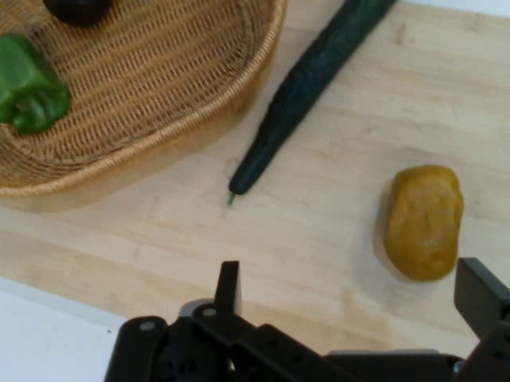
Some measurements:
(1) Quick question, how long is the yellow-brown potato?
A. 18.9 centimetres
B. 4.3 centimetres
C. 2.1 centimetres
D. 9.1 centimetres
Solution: D
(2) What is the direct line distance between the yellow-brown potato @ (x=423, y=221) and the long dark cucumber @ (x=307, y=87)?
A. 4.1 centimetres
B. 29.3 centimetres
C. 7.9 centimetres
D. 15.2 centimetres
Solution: D
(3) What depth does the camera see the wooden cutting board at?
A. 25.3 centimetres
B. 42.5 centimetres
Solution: B
